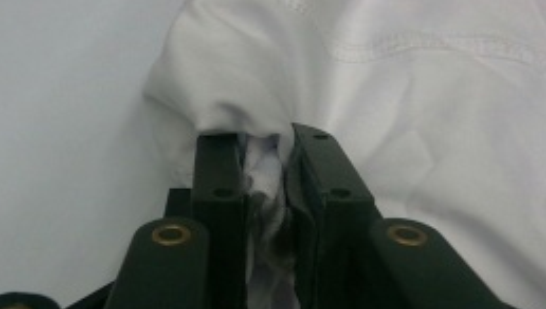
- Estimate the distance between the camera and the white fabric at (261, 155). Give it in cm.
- ~9.7 centimetres
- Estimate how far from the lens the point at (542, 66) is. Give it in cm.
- ~13.2 centimetres
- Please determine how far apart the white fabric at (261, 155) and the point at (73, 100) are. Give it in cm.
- ~5.9 centimetres
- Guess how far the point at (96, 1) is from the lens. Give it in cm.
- ~13.7 centimetres
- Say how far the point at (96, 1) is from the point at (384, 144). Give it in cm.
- ~9.4 centimetres
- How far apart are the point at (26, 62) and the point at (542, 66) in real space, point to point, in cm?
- ~14.2 centimetres
